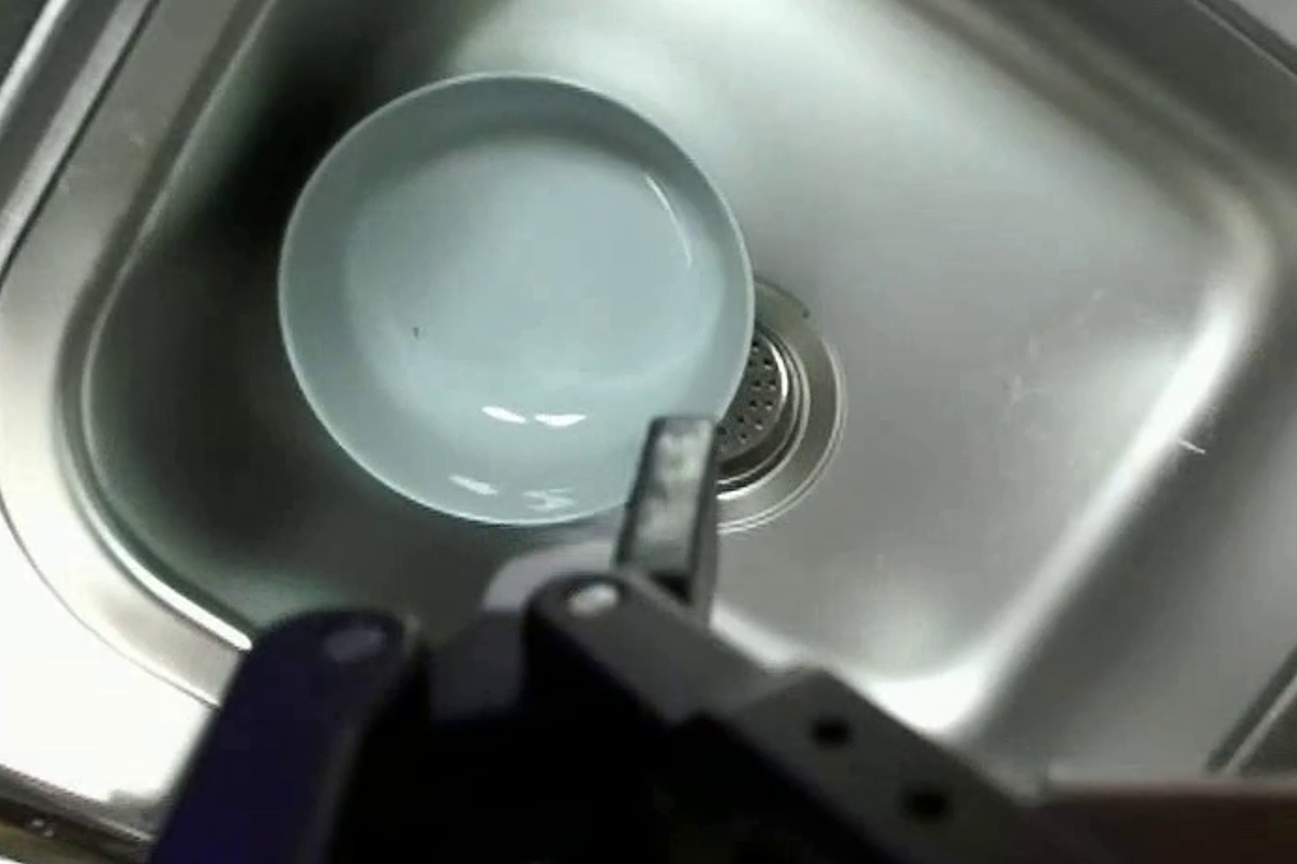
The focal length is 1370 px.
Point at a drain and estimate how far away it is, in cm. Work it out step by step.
Pixel: (784, 407)
Edge pixels: (753, 523), (809, 317)
Size in the image = √((809 − 753)² + (523 − 317)²) = 213 px
Real size ≈ 9.7 cm
Distance = focal length × real size ÷ size in the image = 1370 × 9.7 ÷ 213 = 62.4 cm
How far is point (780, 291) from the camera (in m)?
0.598
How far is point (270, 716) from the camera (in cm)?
9.8
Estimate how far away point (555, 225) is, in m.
0.581
